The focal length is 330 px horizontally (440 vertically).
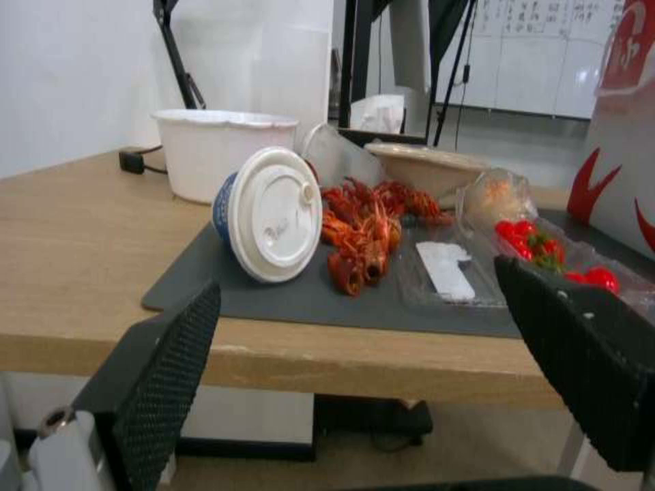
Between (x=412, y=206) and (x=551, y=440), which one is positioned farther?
(x=551, y=440)

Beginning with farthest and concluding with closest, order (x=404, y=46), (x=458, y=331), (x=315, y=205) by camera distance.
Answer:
(x=404, y=46)
(x=315, y=205)
(x=458, y=331)

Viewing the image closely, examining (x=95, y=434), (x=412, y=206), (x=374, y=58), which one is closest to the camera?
(x=95, y=434)

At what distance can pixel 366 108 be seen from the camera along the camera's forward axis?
0.75 m

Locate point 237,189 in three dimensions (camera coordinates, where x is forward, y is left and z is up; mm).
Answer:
(251, 69, 35)

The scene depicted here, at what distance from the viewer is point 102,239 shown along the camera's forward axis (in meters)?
0.34

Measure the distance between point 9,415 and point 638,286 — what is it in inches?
54.70

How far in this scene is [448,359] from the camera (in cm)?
22.3

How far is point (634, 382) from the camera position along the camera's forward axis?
64 mm

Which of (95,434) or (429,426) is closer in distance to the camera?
(95,434)

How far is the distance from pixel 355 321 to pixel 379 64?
8.560ft

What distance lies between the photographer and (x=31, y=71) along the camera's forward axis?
74.8 centimetres

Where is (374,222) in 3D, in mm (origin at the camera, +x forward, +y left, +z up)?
(357, -49, 23)

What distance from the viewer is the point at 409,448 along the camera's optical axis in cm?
114.4

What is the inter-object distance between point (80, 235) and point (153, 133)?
1.719 ft

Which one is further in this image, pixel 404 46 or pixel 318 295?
pixel 404 46

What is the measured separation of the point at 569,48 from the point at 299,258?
9.997ft

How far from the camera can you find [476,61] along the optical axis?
2.43m

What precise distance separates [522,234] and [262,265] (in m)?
0.32

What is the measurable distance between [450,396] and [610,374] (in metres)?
0.16

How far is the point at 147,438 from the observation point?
7.2 cm

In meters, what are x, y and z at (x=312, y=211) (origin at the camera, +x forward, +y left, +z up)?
(0.286, 0.014, 0.026)

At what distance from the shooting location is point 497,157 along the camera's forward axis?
291.4cm
